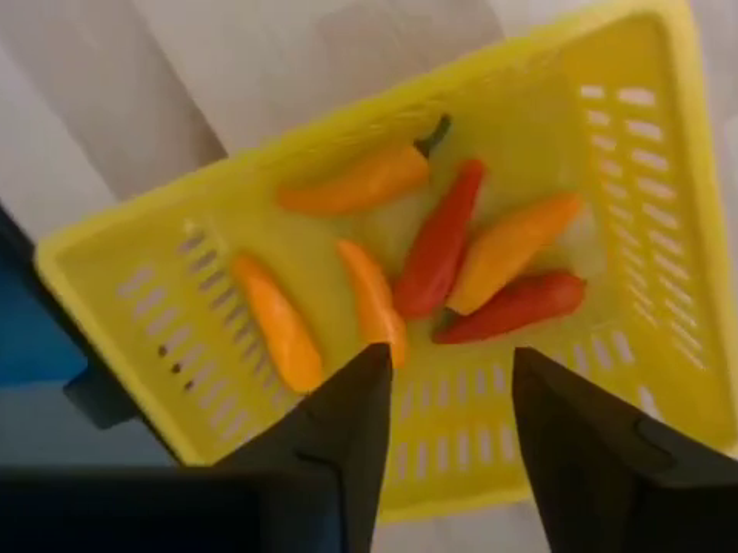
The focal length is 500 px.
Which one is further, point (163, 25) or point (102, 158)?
point (102, 158)

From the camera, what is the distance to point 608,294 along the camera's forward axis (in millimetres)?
158

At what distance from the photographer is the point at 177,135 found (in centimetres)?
16.9

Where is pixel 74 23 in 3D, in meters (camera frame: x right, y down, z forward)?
(-0.090, -0.078, 0.160)

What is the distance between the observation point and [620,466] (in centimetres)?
6.1

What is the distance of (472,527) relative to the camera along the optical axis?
0.223 metres

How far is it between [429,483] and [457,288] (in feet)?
0.198

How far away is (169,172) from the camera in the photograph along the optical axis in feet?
0.575

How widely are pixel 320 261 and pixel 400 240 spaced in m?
0.029

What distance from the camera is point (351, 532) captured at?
0.066 metres

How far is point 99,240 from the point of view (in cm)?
12.7

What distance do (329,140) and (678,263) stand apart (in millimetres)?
83

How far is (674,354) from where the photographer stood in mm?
130

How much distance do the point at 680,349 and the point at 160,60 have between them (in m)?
0.174

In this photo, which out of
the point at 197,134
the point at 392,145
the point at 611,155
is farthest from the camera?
the point at 197,134

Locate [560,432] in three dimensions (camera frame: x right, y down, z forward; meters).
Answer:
(0.031, 0.025, 0.078)

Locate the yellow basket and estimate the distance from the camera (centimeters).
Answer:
(638, 183), 11.3 centimeters

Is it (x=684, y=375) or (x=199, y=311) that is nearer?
(x=684, y=375)
